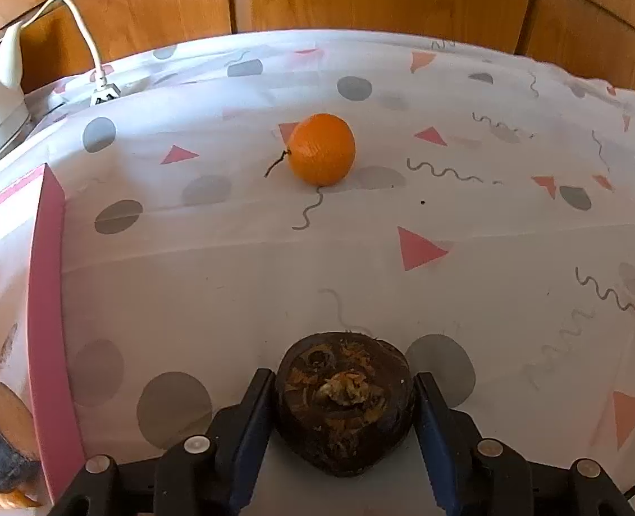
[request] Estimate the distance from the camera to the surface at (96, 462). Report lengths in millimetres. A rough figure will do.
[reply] about 62 mm
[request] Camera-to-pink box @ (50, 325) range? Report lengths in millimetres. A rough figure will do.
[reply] about 113 mm
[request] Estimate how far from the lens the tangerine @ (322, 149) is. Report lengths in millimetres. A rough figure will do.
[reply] about 174 mm
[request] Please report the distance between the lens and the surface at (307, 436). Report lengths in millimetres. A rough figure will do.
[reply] about 88 mm
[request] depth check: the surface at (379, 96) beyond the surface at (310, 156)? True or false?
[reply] true
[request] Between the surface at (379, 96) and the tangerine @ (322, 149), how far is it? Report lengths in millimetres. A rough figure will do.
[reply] about 140 mm
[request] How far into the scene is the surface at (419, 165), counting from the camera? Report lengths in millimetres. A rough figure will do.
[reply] about 212 mm
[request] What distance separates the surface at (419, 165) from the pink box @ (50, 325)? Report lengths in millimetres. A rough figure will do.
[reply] about 223 mm
